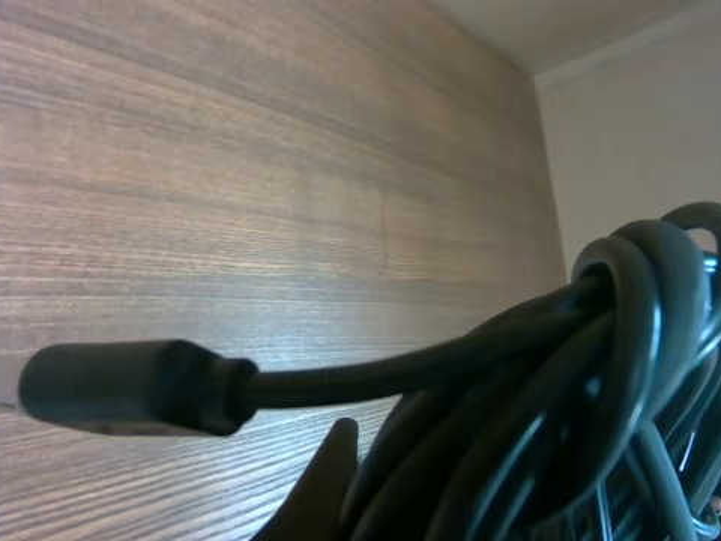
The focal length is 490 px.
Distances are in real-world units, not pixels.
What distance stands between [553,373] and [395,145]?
517mm

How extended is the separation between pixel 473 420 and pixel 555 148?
90.1cm

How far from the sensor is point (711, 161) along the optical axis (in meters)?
0.697

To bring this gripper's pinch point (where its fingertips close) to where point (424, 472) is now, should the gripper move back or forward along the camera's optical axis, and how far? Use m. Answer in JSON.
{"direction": "back", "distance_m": 0.026}

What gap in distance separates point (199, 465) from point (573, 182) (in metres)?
0.757

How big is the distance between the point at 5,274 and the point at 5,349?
0.042m

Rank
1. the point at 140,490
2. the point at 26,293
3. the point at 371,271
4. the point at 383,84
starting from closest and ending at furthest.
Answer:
1. the point at 26,293
2. the point at 140,490
3. the point at 371,271
4. the point at 383,84

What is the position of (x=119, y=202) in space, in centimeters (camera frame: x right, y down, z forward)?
(-16.1, -4.6, 33.6)

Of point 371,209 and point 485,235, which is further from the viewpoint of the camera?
point 485,235

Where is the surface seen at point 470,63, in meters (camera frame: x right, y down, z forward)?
(0.166, -0.310, 0.721)

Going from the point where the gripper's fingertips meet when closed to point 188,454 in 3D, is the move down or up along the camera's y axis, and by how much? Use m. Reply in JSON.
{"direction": "down", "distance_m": 0.091}

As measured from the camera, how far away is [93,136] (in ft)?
1.088

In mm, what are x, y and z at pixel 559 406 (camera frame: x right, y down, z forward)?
(28, 19, 66)

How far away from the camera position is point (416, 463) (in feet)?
0.226

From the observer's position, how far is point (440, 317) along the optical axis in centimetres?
56.3

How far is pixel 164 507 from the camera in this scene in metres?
0.321

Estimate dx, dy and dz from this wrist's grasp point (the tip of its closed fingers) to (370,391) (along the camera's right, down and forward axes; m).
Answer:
(-0.004, -0.017, -0.024)

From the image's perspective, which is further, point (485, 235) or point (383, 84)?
point (485, 235)

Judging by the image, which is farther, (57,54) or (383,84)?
(383,84)

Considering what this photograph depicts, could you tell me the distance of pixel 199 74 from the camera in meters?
0.395

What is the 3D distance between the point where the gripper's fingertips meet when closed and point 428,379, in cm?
3.2

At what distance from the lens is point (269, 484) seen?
1.233ft

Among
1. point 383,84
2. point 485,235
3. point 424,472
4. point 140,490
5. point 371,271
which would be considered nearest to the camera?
point 424,472

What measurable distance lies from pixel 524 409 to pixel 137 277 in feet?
1.051

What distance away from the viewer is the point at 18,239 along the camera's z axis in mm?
293

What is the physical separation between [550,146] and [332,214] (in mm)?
577

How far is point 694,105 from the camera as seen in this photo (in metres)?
0.714
